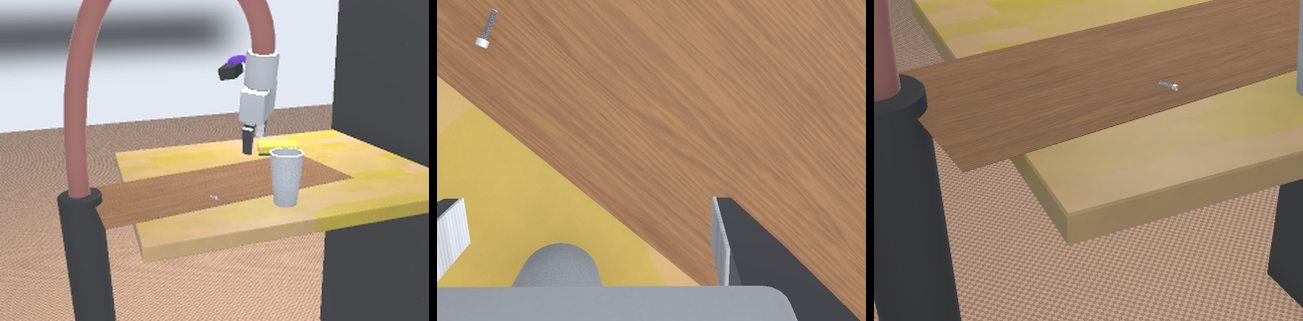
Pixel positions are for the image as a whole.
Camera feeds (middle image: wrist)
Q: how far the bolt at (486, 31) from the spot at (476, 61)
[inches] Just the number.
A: 0.7
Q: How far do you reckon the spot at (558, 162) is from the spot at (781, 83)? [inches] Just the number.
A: 5.6
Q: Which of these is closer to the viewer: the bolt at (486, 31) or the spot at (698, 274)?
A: bolt at (486, 31)
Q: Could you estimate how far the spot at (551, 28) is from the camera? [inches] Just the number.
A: 9.2
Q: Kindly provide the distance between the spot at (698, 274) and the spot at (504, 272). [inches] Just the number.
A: 4.6
